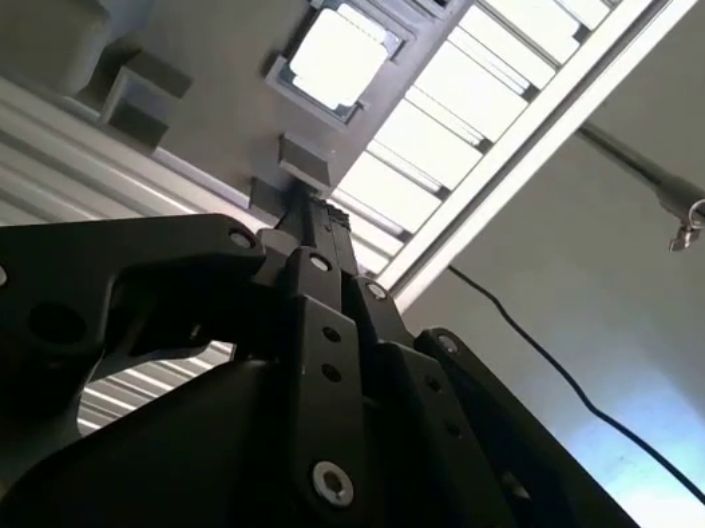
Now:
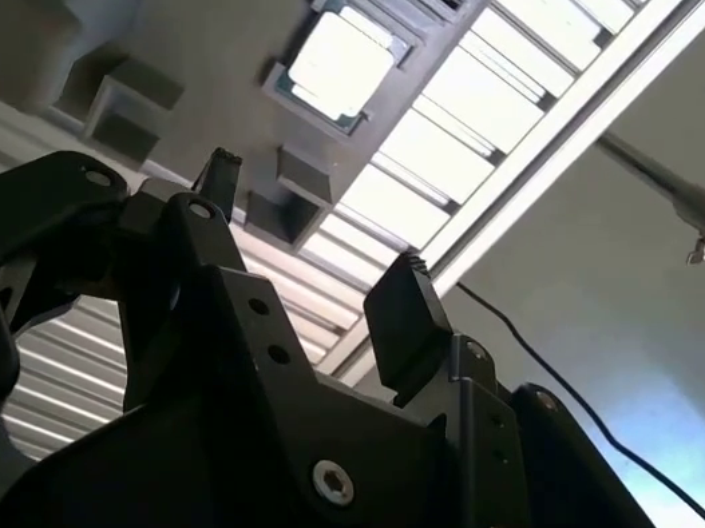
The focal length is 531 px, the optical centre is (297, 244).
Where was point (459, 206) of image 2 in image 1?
[450, 192]
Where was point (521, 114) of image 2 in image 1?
[506, 104]
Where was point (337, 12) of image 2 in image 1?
[335, 9]
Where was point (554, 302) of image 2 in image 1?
[550, 298]
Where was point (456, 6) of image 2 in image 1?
[444, 3]
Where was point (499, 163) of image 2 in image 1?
[487, 151]
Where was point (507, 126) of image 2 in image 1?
[494, 116]
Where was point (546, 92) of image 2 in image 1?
[530, 84]
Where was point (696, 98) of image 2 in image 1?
[688, 96]
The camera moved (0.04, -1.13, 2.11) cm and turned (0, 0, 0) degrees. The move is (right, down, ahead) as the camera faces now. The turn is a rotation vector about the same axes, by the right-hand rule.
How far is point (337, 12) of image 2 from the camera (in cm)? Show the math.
In image 1: (335, 9)
Lens distortion: small
With the camera's turn undone = (335, 9) rotated by (0, 0, 0) degrees = (335, 9)
Disparity in y = 9 − 12 = -3 px, too small to triangulate
Depth by eye ≈ 25.3 cm
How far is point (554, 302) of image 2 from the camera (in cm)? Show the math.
In image 1: (550, 298)
Lens distortion: small
With the camera's turn undone = (550, 298) rotated by (0, 0, 0) degrees = (550, 298)
Disparity in x = 550 − 554 = -4 px, too small to triangulate
Depth by eye ≈ 142.1 cm
